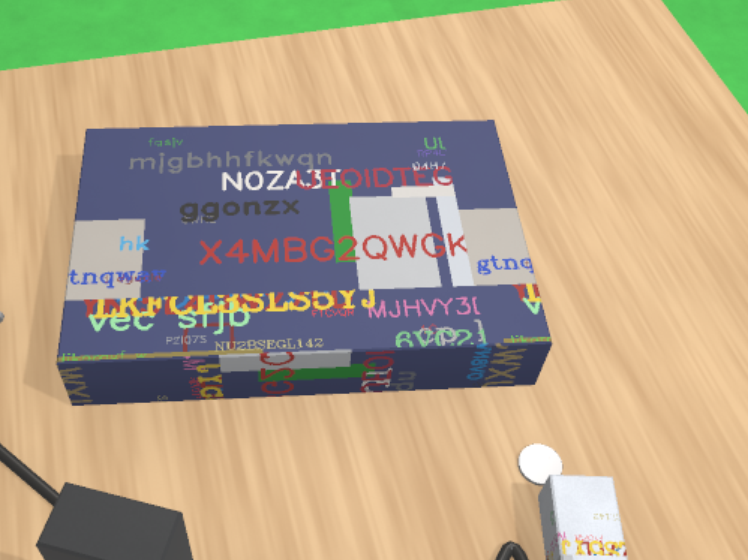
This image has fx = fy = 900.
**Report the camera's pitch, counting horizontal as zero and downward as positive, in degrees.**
52

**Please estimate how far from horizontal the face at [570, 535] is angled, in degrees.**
0

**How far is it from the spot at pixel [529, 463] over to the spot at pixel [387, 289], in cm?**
9.3

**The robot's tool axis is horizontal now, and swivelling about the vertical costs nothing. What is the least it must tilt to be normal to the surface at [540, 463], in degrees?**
90

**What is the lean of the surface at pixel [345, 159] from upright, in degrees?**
90

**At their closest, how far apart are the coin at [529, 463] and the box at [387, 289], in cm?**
2.9

